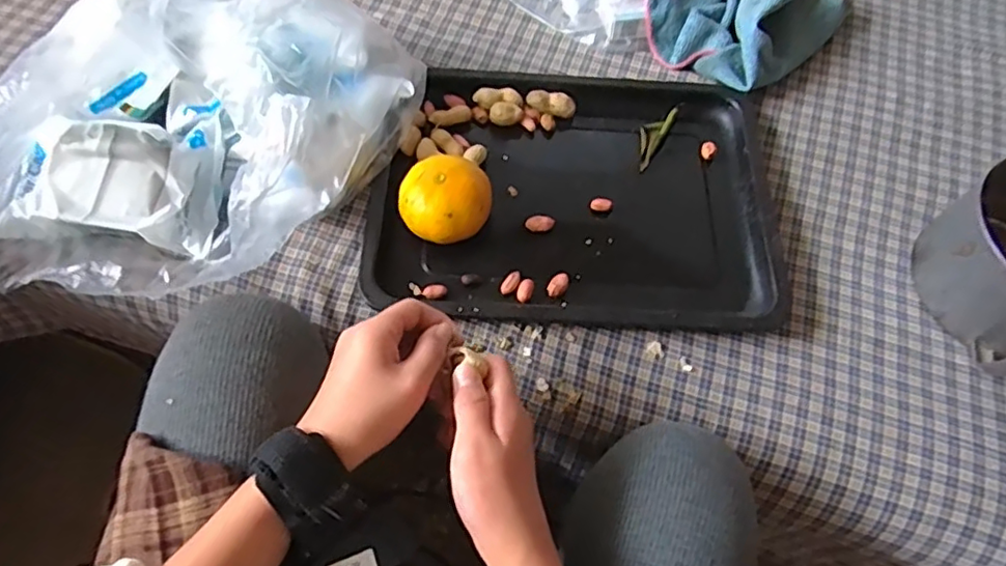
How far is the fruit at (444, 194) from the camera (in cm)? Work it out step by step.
Edges: (397, 199), (492, 199)
Real size ~ 6.8 cm
Apparent size = 492 - 397 = 95 px
Focal length ~ 630 px
Depth = focal length * real size / apparent size = 630 * 6.8 / 95 = 45.1 cm
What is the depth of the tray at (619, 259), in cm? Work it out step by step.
Edges: (367, 205), (778, 230)
Real size ~ 31.9 cm
Apparent size = sqrt((778 - 367)**2 + (230 - 205)**2) = 412 px
Depth = focal length * real size / apparent size = 630 * 31.9 / 412 = 48.8 cm
